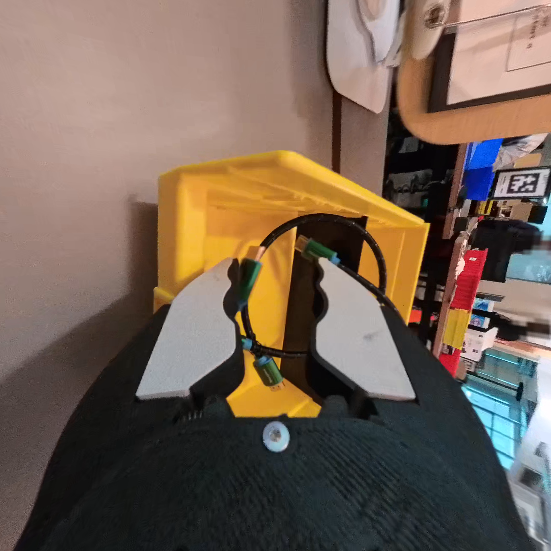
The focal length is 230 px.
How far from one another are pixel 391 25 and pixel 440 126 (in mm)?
236

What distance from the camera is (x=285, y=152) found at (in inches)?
3.33

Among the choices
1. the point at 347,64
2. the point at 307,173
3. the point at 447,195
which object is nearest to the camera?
the point at 307,173

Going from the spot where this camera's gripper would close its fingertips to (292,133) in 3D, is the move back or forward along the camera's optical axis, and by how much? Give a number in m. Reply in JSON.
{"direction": "forward", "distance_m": 0.081}

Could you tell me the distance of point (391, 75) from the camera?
13.45 inches

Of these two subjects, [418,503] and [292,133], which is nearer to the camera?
[418,503]

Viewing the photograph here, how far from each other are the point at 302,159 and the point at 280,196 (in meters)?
0.04

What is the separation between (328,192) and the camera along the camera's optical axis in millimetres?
124

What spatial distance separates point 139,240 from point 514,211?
5414 mm

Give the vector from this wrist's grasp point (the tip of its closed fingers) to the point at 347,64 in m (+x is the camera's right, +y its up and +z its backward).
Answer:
(0.081, 0.230, -0.116)

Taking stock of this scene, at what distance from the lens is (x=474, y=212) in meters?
2.91

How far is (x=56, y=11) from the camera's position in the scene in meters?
0.10

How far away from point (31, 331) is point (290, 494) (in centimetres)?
14.9

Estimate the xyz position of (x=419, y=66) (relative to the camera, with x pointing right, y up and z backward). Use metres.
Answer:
(0.110, 0.160, -0.177)

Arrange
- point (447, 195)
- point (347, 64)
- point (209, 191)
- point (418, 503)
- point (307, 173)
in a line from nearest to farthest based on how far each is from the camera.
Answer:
point (418, 503) < point (307, 173) < point (209, 191) < point (347, 64) < point (447, 195)

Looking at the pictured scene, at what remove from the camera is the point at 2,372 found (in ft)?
0.37

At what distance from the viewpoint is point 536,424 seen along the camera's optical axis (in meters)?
4.69

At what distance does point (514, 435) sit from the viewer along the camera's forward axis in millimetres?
4829

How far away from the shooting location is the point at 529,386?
16.236ft

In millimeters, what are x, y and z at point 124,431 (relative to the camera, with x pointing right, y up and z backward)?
(-35, -37, -54)

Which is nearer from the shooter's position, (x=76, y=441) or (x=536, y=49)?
(x=76, y=441)

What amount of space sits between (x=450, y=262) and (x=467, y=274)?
0.15 m

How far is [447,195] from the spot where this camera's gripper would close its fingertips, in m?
1.47

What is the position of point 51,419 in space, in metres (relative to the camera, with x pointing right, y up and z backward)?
(-0.127, -0.082, -0.132)

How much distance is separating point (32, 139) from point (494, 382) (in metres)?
7.19

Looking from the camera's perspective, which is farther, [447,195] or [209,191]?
[447,195]

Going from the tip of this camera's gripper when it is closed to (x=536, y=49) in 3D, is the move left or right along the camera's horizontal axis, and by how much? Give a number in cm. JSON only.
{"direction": "right", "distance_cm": 17.9}
